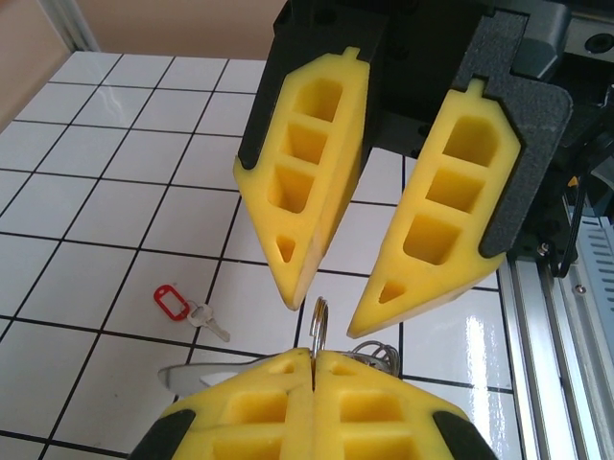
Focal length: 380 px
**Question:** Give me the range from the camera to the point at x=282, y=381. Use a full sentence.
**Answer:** The point at x=282, y=381 has a depth from the camera of 7.4 cm.

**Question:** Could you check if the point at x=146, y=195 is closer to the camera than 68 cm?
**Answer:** Yes.

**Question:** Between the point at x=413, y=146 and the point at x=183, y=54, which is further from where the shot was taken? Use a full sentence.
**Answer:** Of the point at x=183, y=54 and the point at x=413, y=146, the more remote from the camera is the point at x=183, y=54.

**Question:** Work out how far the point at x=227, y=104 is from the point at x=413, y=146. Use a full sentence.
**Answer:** Going straight from the point at x=227, y=104 to the point at x=413, y=146 covers 49.7 cm.

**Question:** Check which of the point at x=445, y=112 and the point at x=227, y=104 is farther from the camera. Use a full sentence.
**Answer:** When the point at x=445, y=112 and the point at x=227, y=104 are compared by camera distance, the farther is the point at x=227, y=104.

